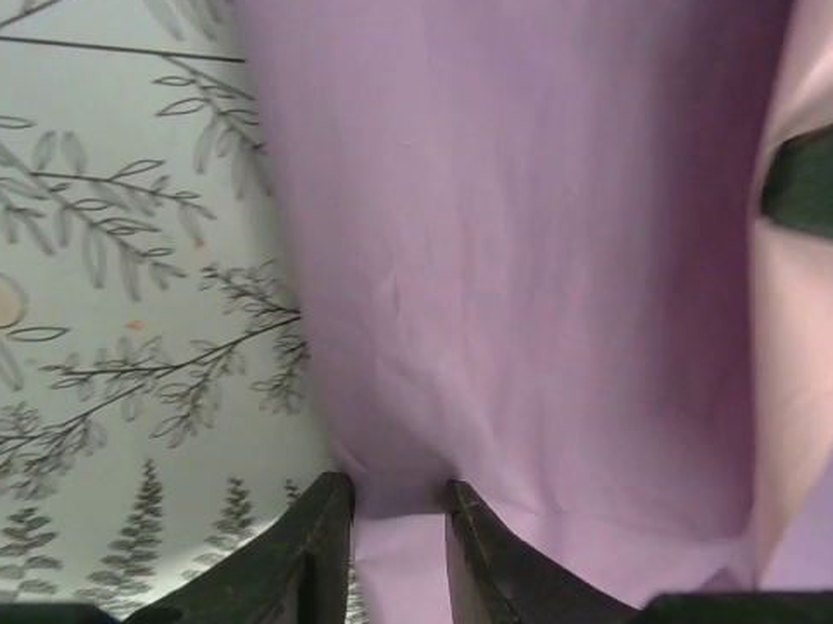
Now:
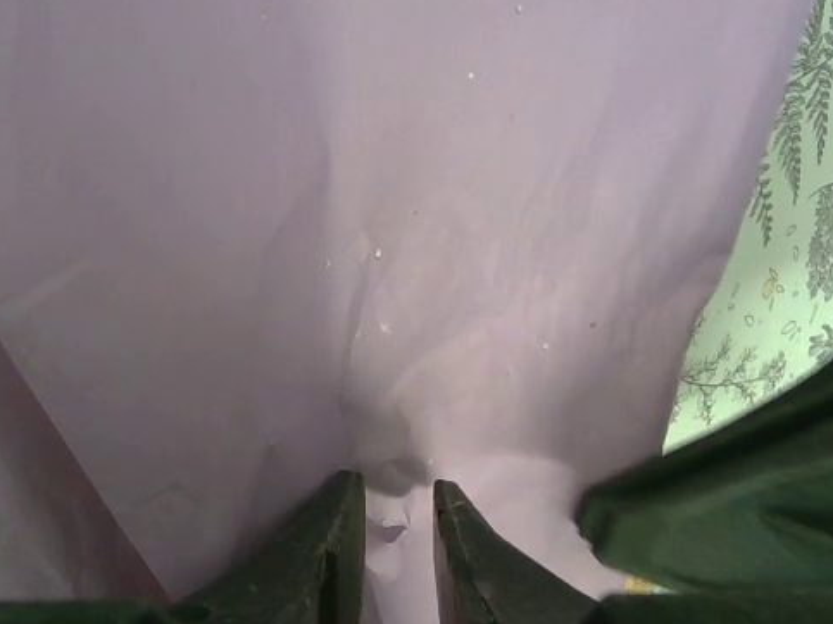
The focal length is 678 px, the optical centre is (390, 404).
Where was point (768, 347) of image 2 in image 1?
out of view
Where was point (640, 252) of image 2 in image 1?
hidden
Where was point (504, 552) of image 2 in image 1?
on the gripper
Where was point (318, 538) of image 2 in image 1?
on the gripper
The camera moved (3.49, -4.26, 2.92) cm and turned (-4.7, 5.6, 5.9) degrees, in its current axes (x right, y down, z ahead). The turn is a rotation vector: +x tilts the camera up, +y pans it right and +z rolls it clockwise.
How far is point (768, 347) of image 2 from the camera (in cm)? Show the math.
Same point in image 1: out of view, so can't triangulate
Estimated depth ≈ 26.2 cm
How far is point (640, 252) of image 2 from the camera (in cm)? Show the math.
Same point in image 1: hidden, so can't triangulate
Estimated depth ≈ 16.4 cm
